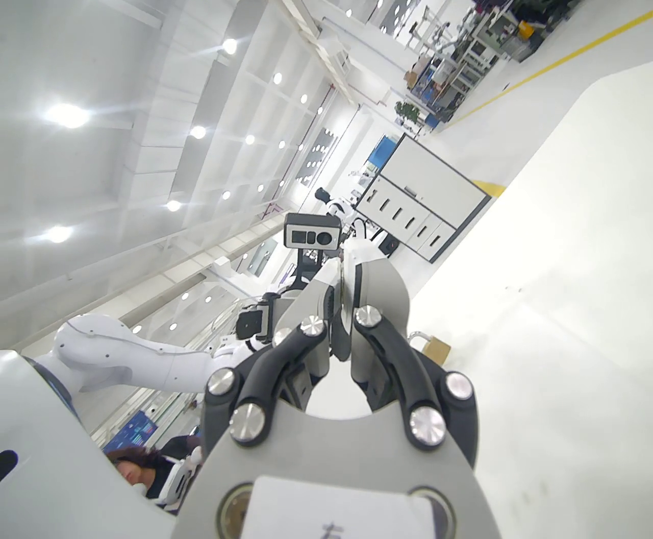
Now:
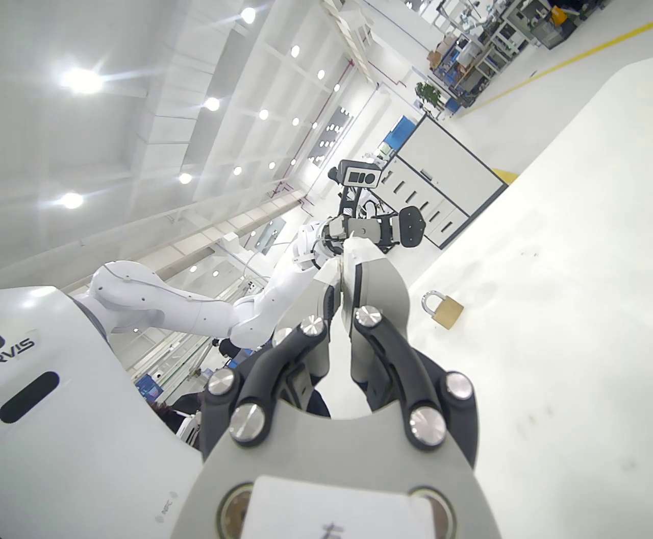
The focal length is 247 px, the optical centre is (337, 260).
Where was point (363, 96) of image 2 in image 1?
[346, 117]
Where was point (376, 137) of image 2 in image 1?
[360, 156]
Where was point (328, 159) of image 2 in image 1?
[316, 178]
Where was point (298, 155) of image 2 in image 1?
[286, 176]
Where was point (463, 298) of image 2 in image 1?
[450, 336]
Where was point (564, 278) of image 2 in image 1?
[549, 320]
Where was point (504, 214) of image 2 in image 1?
[484, 240]
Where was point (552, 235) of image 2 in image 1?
[533, 268]
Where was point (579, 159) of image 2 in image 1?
[555, 183]
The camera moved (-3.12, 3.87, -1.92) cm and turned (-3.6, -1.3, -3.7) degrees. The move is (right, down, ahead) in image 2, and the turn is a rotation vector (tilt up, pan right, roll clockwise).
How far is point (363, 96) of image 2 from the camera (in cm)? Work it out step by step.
Match in image 1: (346, 117)
Lens distortion: small
With the camera's turn undone = (346, 117) rotated by (3.6, 1.3, 3.7) degrees = (362, 96)
Shift in x = 362 − 363 = -1 px, too small to triangulate
Depth by eye ≈ 600.1 cm
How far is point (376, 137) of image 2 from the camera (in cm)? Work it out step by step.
Match in image 1: (360, 156)
Lens distortion: small
With the camera's turn undone = (360, 156) rotated by (3.6, 1.3, 3.7) degrees = (374, 139)
Shift in x = 374 − 376 = -2 px, too small to triangulate
Depth by eye ≈ 611.8 cm
